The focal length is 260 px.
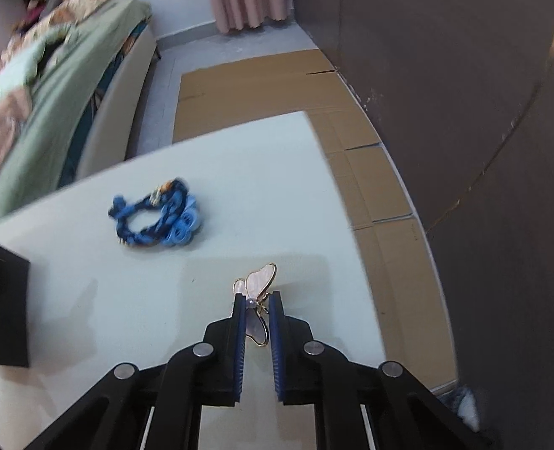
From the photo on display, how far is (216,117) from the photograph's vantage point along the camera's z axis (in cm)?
86.7

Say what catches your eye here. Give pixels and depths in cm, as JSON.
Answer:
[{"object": "white table", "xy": [136, 302], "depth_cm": 15.4}, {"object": "pearly butterfly brooch", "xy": [259, 286], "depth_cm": 12.8}]

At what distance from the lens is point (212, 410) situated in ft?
0.397

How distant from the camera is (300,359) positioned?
76 mm

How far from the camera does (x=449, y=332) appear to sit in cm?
50.2

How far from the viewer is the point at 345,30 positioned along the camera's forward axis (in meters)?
0.712

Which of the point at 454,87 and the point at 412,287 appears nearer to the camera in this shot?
the point at 454,87

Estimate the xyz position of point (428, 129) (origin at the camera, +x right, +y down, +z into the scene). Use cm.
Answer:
(35.9, -22.5, 50.3)

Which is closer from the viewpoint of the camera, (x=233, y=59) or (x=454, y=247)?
(x=454, y=247)

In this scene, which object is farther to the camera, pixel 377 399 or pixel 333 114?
pixel 333 114

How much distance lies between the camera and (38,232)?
191 millimetres

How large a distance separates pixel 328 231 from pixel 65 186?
21.65 inches

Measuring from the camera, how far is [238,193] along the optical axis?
0.182 m

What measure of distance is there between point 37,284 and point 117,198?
130mm

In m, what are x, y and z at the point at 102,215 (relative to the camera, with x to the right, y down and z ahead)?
(-0.151, -0.009, 0.189)

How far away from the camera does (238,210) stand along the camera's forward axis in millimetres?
176

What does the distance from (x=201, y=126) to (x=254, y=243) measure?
0.823 meters

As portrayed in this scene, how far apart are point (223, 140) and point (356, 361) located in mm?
190
